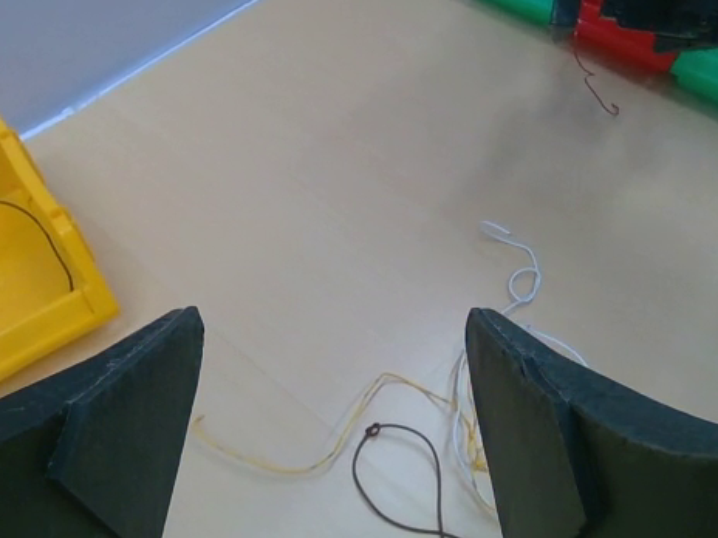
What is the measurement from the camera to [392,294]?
1.483 ft

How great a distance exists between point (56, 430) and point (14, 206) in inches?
18.03

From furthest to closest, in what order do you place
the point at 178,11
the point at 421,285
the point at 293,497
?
the point at 178,11
the point at 421,285
the point at 293,497

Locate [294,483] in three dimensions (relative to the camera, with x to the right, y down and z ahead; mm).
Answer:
(-39, 131, 374)

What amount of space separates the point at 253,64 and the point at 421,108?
0.17 m

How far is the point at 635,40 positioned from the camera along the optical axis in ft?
1.90

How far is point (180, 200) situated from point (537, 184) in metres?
0.30

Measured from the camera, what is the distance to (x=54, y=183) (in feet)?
1.62

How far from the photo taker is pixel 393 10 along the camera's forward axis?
0.65 meters

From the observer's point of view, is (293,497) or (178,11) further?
(178,11)

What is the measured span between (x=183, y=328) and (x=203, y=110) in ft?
1.50

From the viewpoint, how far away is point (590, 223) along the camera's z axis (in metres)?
0.50

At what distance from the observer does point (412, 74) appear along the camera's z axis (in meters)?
0.59

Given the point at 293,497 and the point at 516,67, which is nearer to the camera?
the point at 293,497

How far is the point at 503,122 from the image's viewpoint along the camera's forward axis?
1.832 ft

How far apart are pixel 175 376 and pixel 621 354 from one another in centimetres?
38.3

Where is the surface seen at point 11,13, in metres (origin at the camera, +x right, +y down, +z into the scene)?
(-0.266, -0.196, 0.453)

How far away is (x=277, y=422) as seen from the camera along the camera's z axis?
0.39m

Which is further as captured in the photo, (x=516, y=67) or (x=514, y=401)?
(x=516, y=67)

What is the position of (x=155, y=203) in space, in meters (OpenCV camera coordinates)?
(-0.164, -0.053, 0.487)

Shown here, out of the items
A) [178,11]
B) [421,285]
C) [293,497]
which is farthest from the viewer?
[178,11]

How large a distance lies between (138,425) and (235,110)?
482 mm

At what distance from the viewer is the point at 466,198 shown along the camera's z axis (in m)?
0.51
